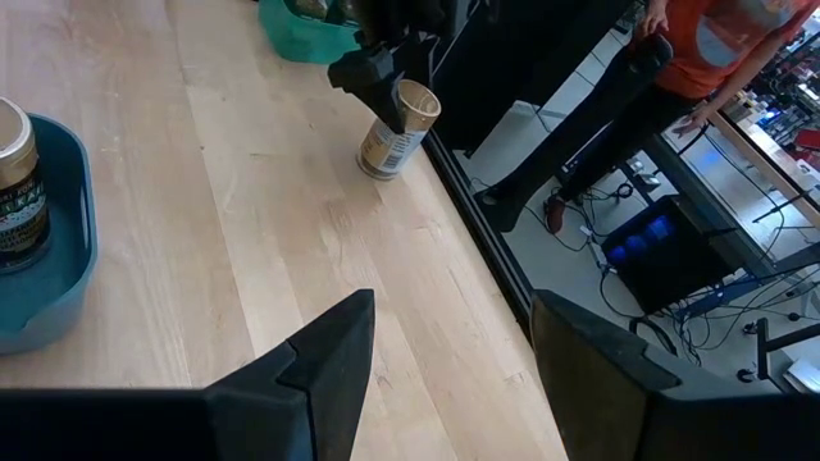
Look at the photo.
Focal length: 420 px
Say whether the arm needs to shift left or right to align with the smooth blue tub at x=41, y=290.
left
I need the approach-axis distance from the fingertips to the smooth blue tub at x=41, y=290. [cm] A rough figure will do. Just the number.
15
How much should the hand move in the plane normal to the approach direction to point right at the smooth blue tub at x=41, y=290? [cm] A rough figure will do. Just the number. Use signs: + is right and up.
-27, -8
